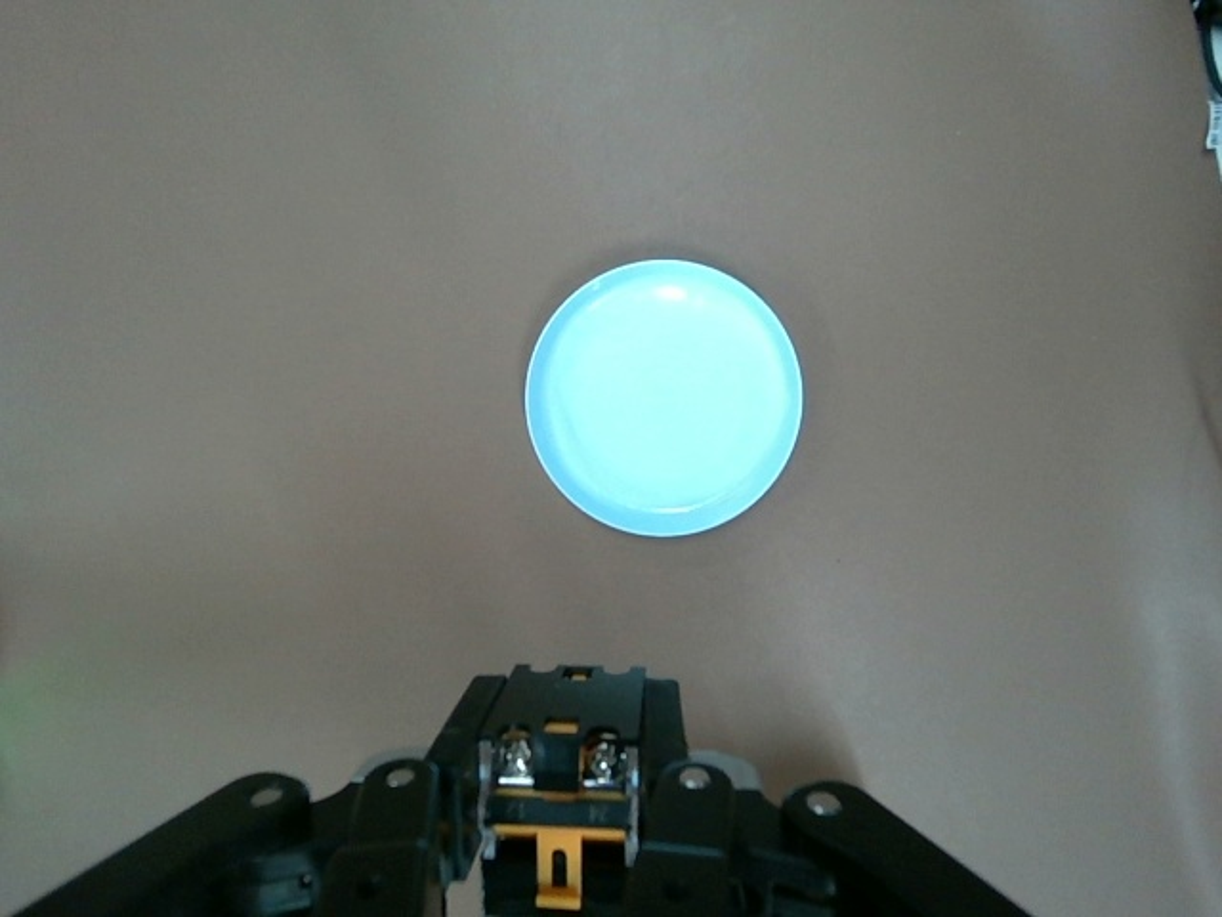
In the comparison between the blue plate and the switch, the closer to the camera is the switch.
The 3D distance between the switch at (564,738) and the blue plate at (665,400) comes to 0.391 metres.
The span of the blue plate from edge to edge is 0.187 metres.
